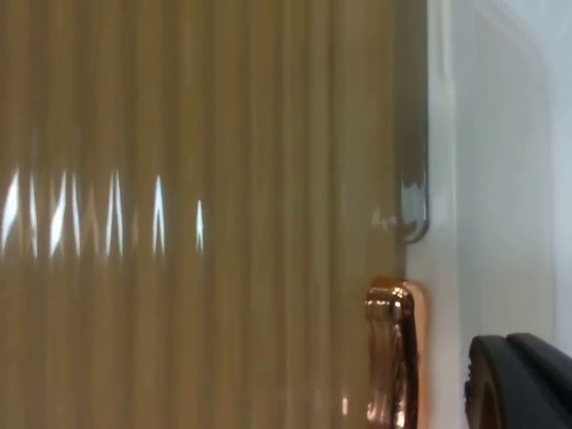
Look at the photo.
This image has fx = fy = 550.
1. How far do you reckon the copper-coloured metal latch at (x=394, y=358) is from pixel (x=365, y=337)?
about 0.010 m
2. How far back from the lens is the copper-coloured metal latch at (x=394, y=358)?
about 0.151 m
3. How far away from the viewer does pixel (x=363, y=367) sit?
about 0.154 m
4. What distance is pixel (x=440, y=314) from the camera at?
about 0.157 m
